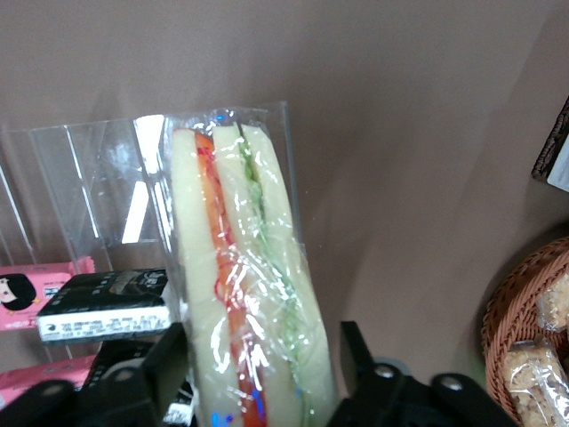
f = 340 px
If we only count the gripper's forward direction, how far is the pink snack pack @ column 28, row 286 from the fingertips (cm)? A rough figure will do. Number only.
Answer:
11
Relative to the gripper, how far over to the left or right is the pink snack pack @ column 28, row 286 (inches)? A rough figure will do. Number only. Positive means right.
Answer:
-8
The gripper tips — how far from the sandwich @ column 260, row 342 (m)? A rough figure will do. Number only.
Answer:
0.04
